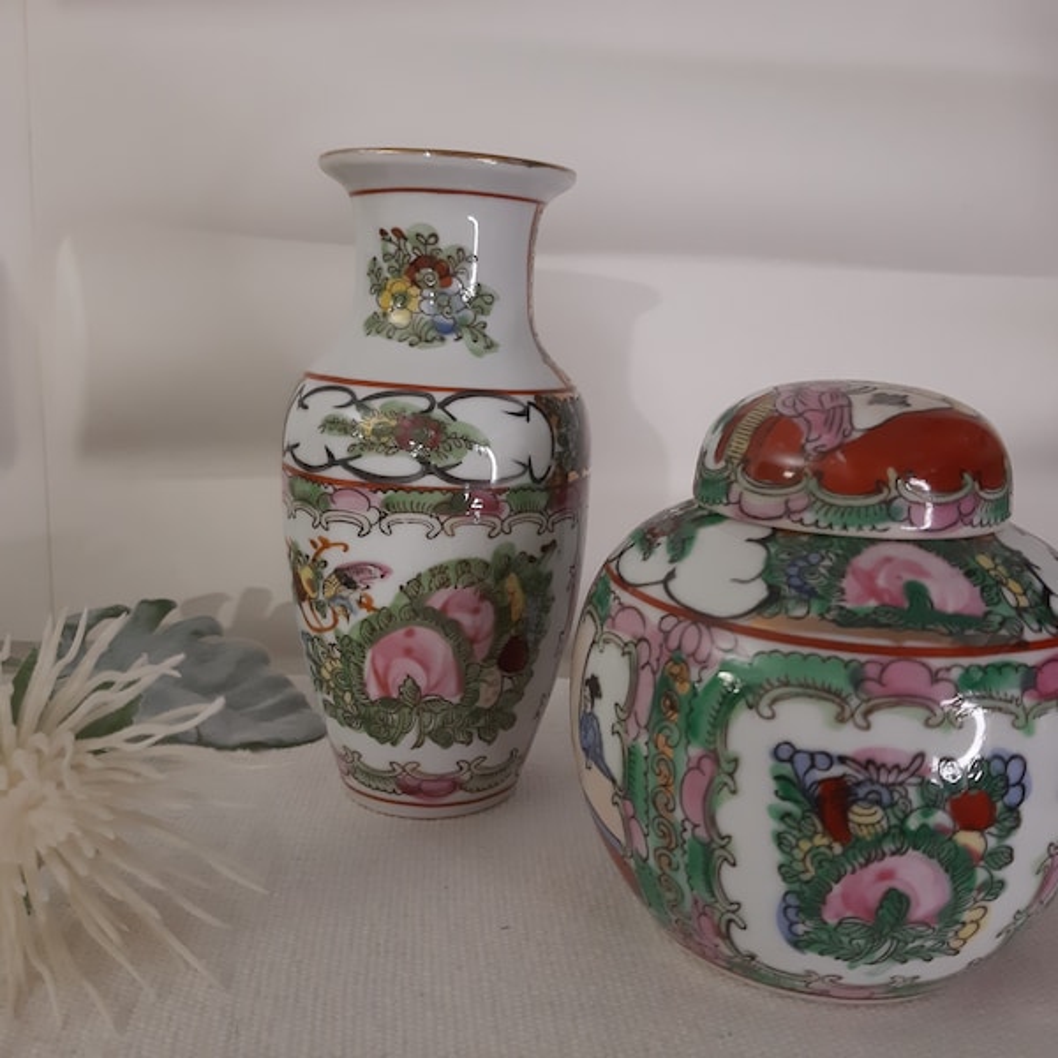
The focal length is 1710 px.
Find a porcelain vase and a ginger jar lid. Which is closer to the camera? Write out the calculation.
Porcelain vase: at (436, 487), depth ≈ 38.9 cm
Ginger jar lid: at (857, 462), depth ≈ 33.0 cm
Comparison: 33.0 < 38.9
Closer: ginger jar lid
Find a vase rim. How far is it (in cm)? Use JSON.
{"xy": [445, 171], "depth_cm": 38.5}
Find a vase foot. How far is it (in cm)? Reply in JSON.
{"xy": [425, 804], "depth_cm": 42.0}
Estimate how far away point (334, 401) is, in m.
0.394
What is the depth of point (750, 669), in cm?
32.0
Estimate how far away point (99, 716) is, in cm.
35.6
